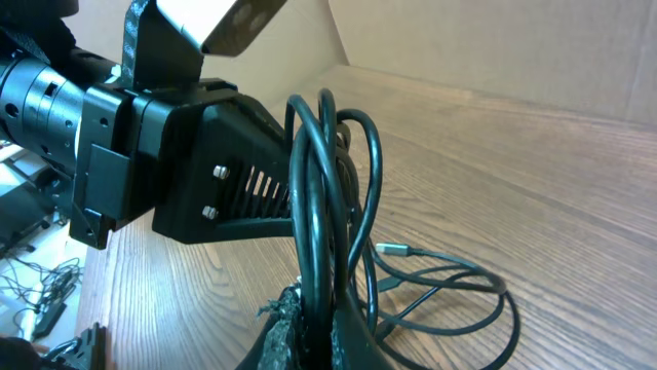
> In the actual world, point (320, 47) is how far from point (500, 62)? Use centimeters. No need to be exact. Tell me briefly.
Approximately 54 centimetres.
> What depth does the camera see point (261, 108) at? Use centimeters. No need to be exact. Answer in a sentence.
I'd estimate 17 centimetres.
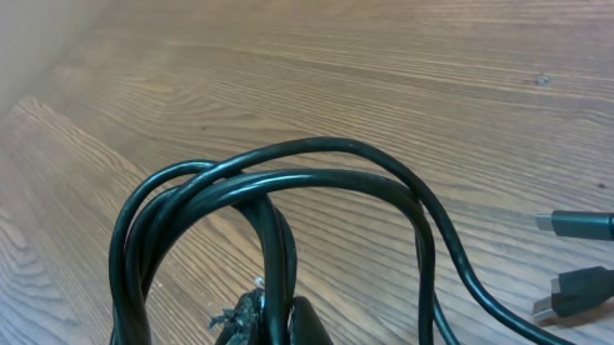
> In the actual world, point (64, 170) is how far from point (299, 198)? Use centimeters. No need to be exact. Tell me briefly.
Approximately 40 centimetres.
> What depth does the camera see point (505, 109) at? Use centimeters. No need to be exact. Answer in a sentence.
I'd estimate 34 centimetres.
